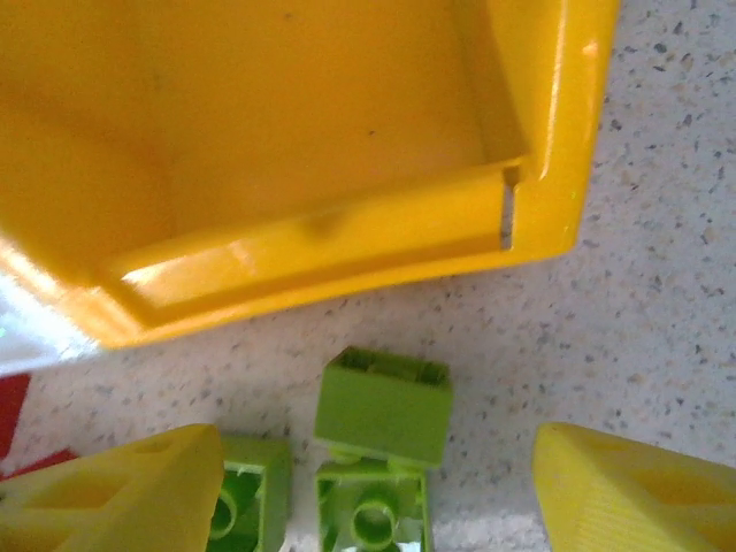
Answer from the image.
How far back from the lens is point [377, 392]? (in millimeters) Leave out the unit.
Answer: 108
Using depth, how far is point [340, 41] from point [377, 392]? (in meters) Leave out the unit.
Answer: 0.105
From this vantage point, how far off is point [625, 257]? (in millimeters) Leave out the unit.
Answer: 129
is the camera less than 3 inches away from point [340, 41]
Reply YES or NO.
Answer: NO
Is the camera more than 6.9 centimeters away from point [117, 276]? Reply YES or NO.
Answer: YES
